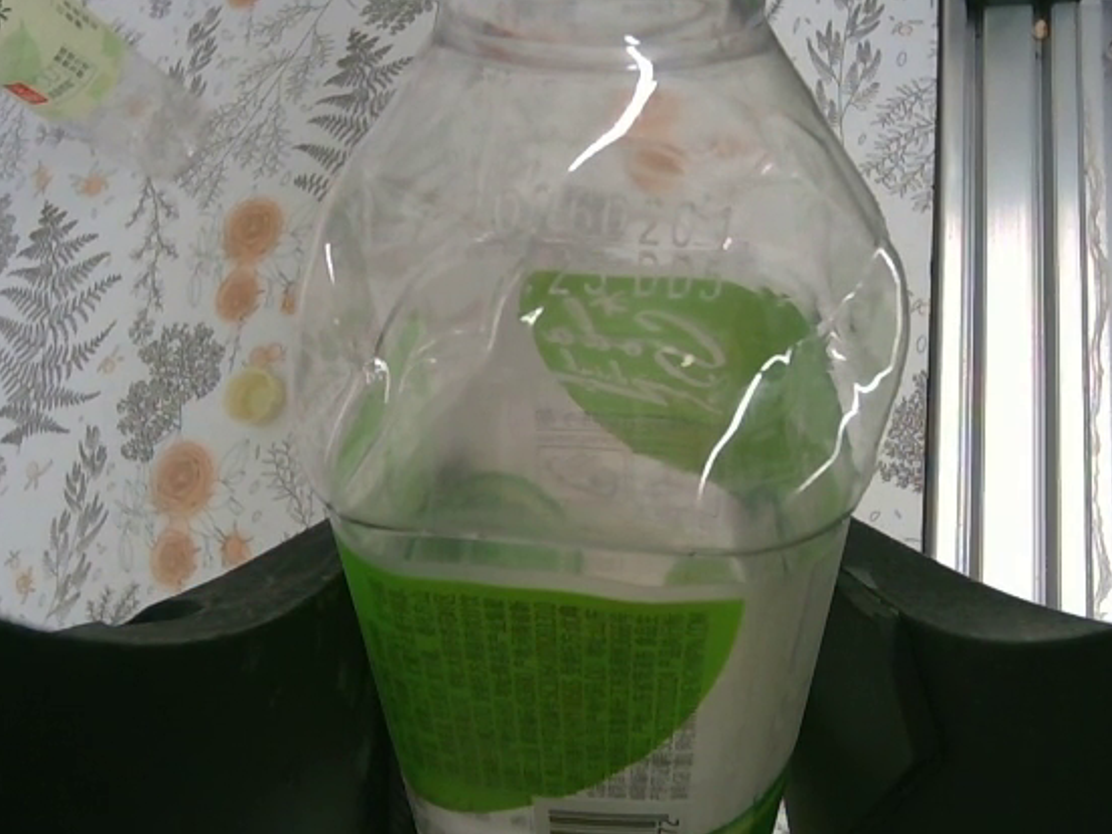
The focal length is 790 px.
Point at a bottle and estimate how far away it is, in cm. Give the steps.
Position in the image: (29, 39)
Edge pixels: (17, 98), (88, 13)
Size in pixels = sqrt((88 - 17)^2 + (98 - 13)^2) = 111 px
Actual size ≈ 5.6 cm
Depth = focal length * actual size / size in pixels = 790 * 5.6 / 111 = 39.9 cm
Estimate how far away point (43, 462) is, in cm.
45.5
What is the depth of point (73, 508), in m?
0.443
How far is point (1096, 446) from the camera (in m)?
0.330
